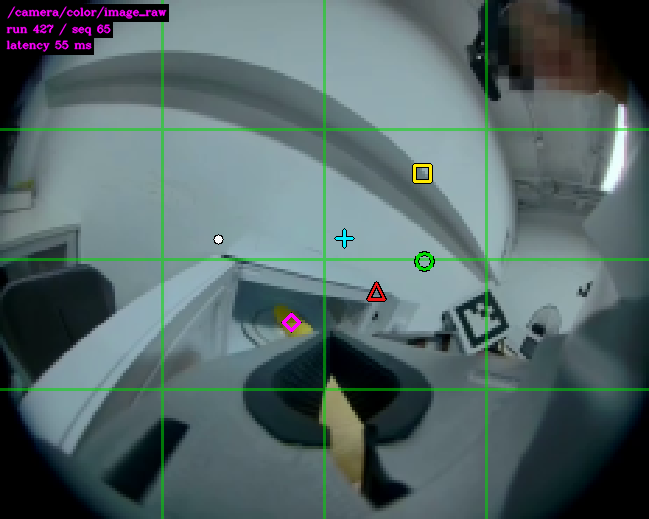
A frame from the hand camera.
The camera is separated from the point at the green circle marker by 37.0 inches.
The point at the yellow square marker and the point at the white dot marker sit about 35.5 inches from each other.
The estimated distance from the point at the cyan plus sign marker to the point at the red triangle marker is 15.3 inches.
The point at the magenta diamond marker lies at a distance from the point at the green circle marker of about 37.6 inches.
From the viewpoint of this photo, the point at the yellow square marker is 23.0 inches away.
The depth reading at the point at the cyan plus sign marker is 26.8 inches.
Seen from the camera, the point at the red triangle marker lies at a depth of 13.0 inches.
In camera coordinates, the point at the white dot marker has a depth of 19.4 inches.
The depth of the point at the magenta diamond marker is 14.7 inches.
